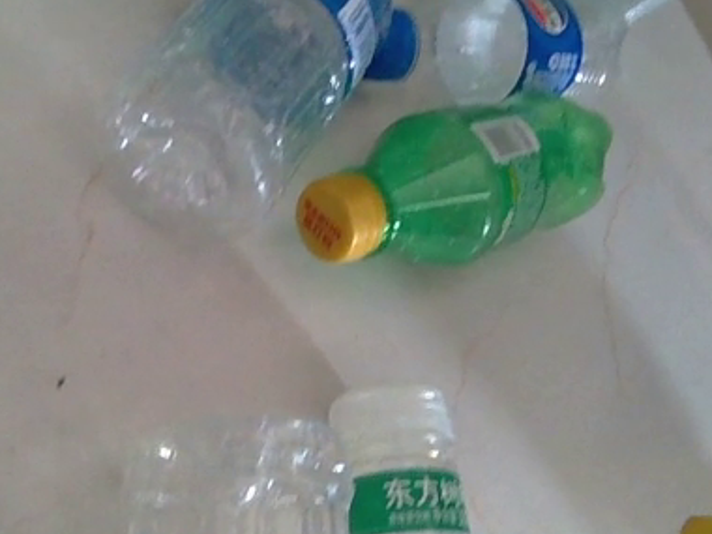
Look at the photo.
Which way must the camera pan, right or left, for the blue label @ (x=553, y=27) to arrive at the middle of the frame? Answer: Right
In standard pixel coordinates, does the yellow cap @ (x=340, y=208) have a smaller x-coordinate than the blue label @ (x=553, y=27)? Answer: Yes
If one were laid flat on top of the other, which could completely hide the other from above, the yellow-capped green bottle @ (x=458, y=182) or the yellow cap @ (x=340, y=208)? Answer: The yellow-capped green bottle
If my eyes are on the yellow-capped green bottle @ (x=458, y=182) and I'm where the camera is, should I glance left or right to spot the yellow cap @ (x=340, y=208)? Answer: Left
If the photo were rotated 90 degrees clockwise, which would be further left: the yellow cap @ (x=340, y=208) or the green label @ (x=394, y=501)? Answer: The green label
